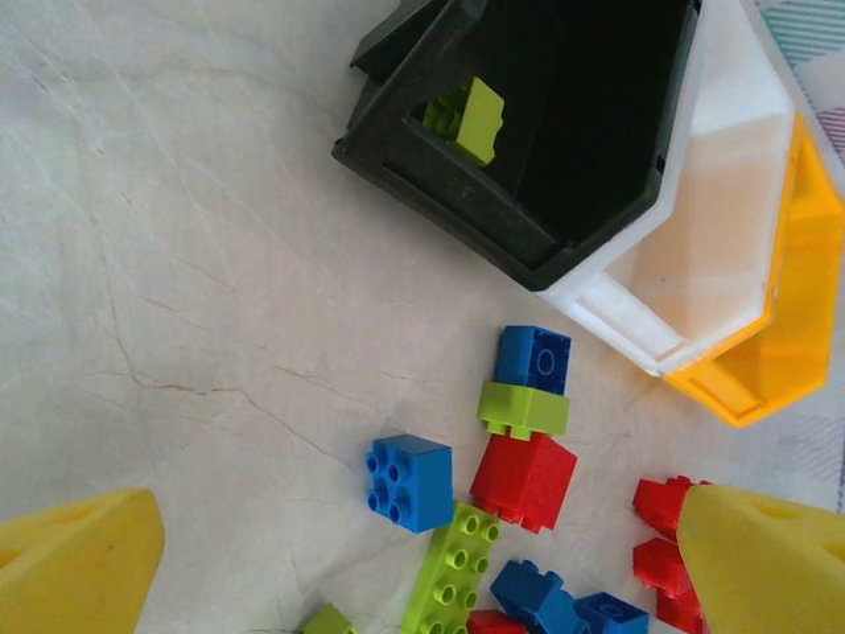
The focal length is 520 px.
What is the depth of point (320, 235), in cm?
21.2
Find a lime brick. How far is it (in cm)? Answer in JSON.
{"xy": [444, 597], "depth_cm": 23.7}
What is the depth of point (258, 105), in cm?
19.7
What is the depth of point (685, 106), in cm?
23.5
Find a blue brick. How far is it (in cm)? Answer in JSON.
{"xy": [409, 468], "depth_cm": 20.4}
